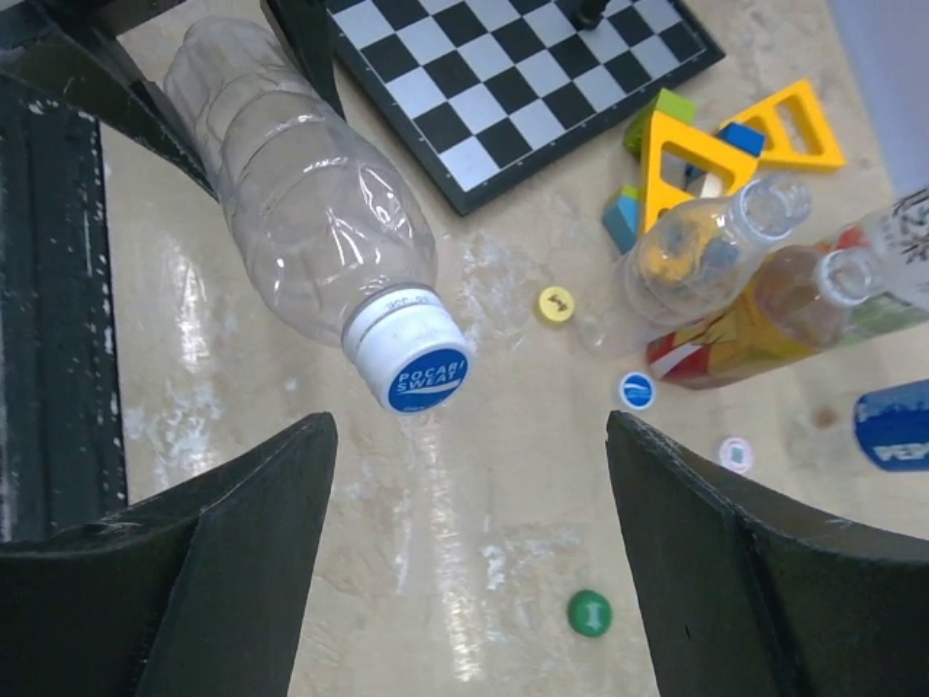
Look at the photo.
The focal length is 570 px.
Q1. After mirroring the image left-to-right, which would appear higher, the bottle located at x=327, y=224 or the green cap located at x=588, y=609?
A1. the bottle

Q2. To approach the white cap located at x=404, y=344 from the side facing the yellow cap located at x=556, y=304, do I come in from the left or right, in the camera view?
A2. right

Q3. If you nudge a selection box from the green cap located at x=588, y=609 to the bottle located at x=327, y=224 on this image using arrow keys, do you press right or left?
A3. left

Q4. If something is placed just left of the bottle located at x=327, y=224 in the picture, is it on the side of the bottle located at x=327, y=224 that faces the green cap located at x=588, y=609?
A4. no

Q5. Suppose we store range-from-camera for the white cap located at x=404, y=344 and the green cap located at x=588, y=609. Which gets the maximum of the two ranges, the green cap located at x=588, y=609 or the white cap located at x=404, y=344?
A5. the green cap

